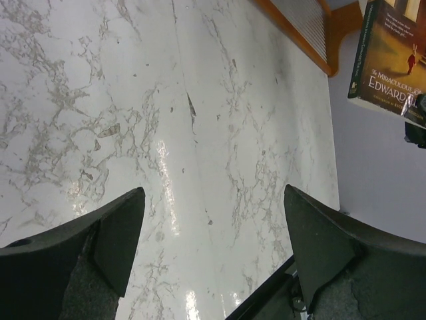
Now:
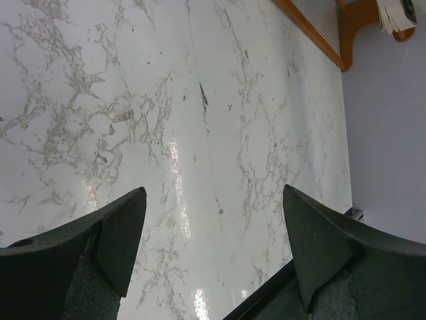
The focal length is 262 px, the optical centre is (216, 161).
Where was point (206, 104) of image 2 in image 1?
[194, 115]
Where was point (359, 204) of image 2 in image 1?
[346, 207]
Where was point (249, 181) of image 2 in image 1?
[238, 190]
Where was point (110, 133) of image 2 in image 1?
[95, 149]
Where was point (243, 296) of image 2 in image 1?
[234, 305]
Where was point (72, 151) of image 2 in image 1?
[55, 169]
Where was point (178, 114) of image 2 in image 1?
[166, 126]
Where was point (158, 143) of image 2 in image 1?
[146, 157]
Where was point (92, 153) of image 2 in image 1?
[77, 170]
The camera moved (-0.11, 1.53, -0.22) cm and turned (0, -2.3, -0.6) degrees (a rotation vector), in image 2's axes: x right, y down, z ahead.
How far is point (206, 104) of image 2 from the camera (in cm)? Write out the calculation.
Same point in image 1: (194, 115)
Lens distortion: small
Without the rotation = (194, 115) rotated by (0, 2.3, 0.6) degrees = (205, 115)
Shift in y = 115 - 104 = 11 px
Pixels from centre = 115 - 161 = -46 px
Depth = (focal length · move down - pixels from centre · move ahead) / shift = (262 · 1.53 - (-46) · (-0.22)) / 11 = (400.86 - 10.12) / 11 = 390.74 / 11 = 35.5 cm
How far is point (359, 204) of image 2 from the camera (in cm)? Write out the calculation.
Same point in image 1: (346, 207)
Lens distortion: small
Without the rotation = (346, 207) rotated by (0, 2.3, 0.6) degrees = (359, 209)
Shift in y = 209 - 204 = 5 px, too small to triangulate
Depth ≈ 79.9 cm
